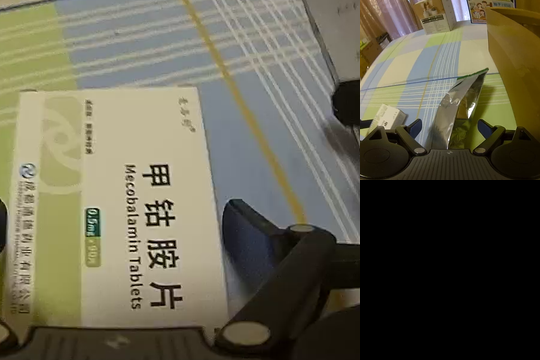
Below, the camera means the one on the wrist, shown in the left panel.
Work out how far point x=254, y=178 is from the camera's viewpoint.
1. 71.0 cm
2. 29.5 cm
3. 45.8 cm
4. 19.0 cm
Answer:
4
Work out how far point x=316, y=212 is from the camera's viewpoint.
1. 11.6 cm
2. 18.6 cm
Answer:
2
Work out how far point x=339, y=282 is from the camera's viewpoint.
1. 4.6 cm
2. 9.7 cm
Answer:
2
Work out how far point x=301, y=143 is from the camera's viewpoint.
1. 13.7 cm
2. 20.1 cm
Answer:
2
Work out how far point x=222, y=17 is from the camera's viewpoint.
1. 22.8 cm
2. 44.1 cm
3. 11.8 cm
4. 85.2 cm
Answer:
1
